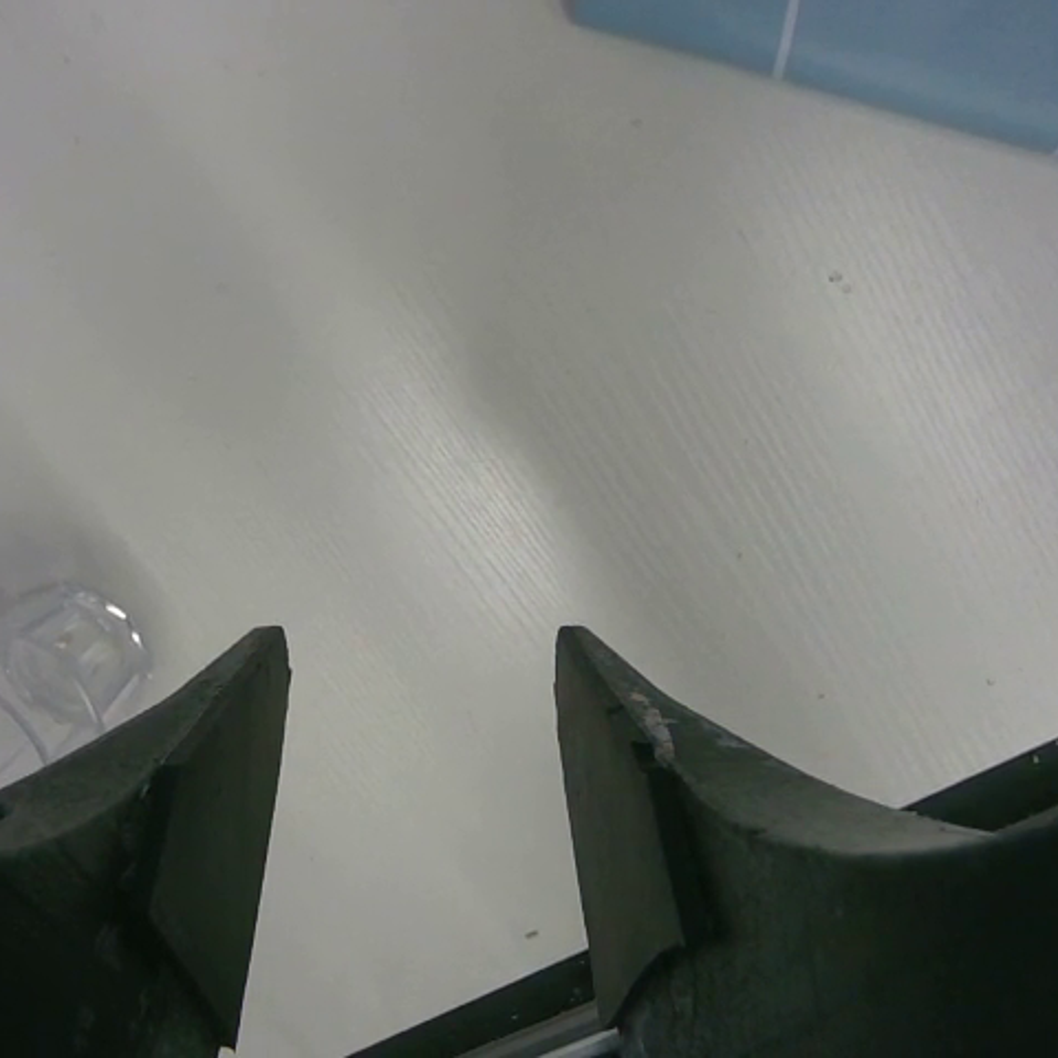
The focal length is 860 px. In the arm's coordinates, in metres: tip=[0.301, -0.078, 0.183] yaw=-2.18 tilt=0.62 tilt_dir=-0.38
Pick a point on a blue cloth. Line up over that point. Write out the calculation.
Blue cloth: pixel (1021, 71)
Where the gripper would land: (494, 454)
Gap right in the image ≈ 0.153 m
Gap up in the image ≈ 0.119 m
Image right, in the arm's axes = (cos(yaw), sin(yaw)) = (cos(-2.18), sin(-2.18)) = (-0.572, -0.820)
Image up, in the arm's axes = (-sin(yaw), cos(yaw)) = (0.820, -0.572)
Move = gap right · image right + gap up · image up = 0.153 · (-0.572, -0.820) + 0.119 · (0.820, -0.572) = (0.010, -0.194) m
Goal = tip + move = (0.301, -0.078) + (0.010, -0.194) = (0.311, -0.272) m
Length of the move = √(0.010² + (-0.194)²) = 0.194 m
Lined up already (within 0.02 m)? 0.194 ≥ 0.02, so no
